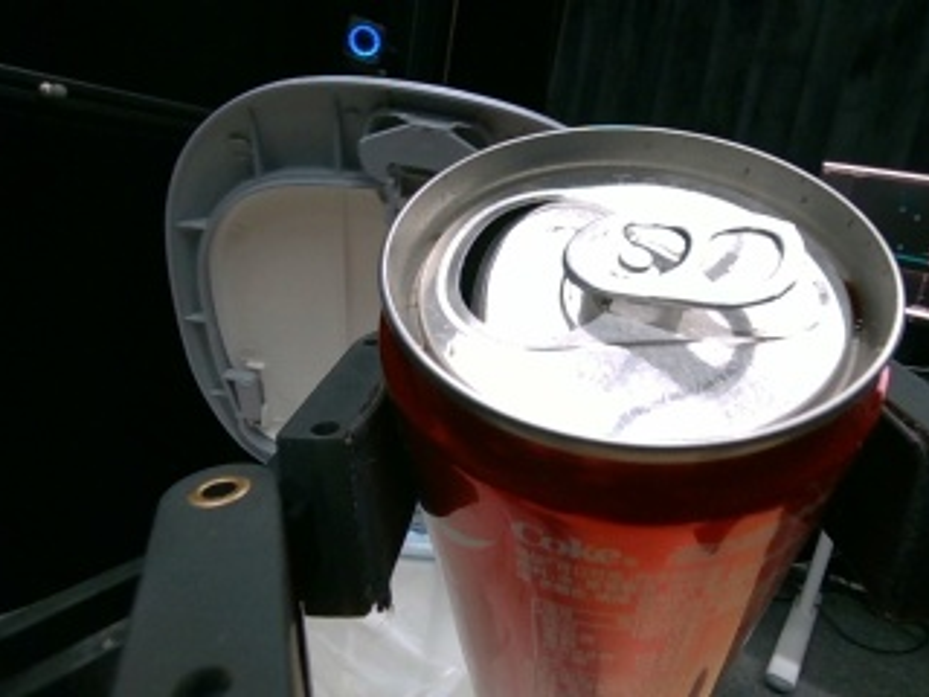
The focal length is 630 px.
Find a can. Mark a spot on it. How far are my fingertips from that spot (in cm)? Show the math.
Where the fingertips would meet: at (603, 385), depth ≈ 11.2 cm
Can: at (643, 323), depth ≈ 7.8 cm
Ahead = object depth − fingertip depth = 7.8 − 11.2 = -3.4 cm
Right of the fingertips ≈ 0.2 cm
Down from the fingertips ≈ -1.0 cm
Distance = √(ahead² + right² + down²) = √((-3.4)² + 0.2² + (-1.0)²) = 3.5 cm
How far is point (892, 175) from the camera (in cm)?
154.0
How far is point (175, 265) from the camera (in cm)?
24.1
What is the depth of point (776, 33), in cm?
181.0
